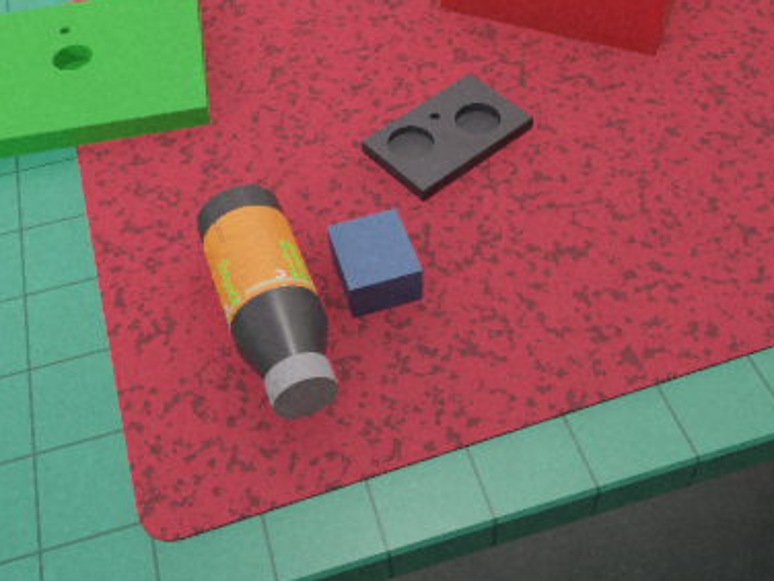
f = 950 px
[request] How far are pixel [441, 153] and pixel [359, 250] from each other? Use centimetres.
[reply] 9.0 centimetres
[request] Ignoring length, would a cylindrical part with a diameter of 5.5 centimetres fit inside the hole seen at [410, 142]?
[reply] no
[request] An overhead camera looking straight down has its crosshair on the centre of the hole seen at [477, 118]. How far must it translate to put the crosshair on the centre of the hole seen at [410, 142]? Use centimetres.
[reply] 4.2 centimetres
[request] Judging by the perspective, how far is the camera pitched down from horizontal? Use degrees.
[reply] 54°
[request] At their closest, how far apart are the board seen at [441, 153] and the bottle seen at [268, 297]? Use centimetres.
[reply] 6.9 centimetres
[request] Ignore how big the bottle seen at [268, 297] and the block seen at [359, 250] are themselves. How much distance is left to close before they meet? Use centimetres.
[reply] 1.5 centimetres
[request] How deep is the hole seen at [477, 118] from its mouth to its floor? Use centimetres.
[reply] 0.7 centimetres
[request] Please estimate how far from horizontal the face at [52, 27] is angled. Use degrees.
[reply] 1°
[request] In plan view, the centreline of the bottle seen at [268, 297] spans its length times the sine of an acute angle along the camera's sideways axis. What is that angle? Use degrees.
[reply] 18°
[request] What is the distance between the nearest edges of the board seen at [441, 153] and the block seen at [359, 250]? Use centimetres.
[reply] 2.8 centimetres
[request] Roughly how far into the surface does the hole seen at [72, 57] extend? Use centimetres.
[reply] 1.3 centimetres
